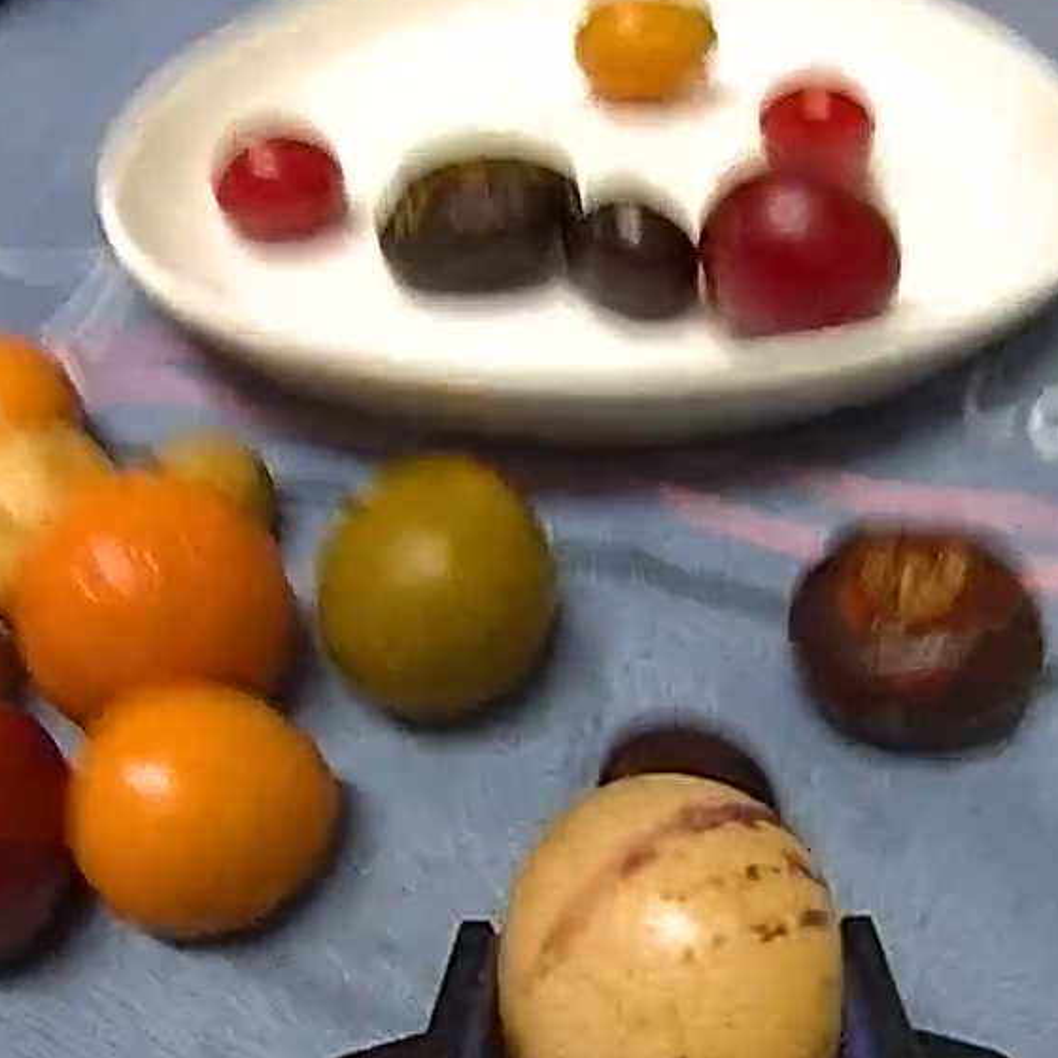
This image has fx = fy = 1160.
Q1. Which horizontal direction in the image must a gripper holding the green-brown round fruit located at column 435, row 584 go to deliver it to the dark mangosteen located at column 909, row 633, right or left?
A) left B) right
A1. B) right

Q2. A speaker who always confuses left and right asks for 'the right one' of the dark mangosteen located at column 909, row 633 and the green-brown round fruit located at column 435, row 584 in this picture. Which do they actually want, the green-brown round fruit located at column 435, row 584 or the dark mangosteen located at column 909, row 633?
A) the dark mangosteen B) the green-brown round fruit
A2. B) the green-brown round fruit

